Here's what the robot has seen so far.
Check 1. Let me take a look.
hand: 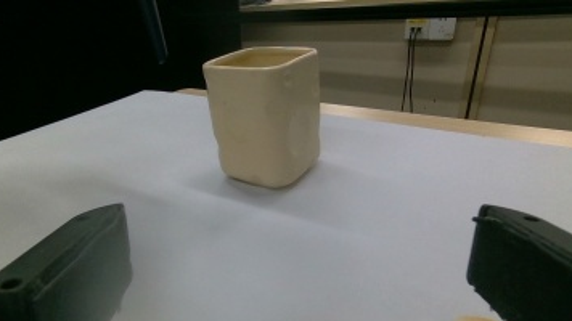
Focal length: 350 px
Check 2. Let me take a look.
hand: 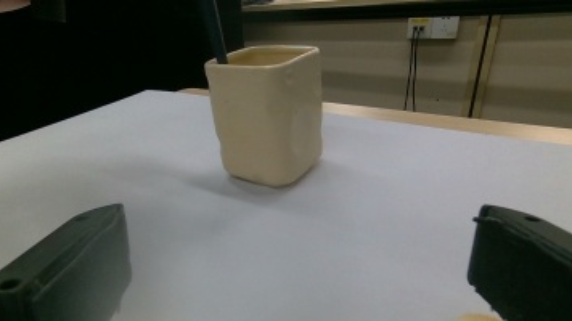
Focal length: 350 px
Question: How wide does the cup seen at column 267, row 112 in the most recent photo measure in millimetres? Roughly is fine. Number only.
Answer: 94

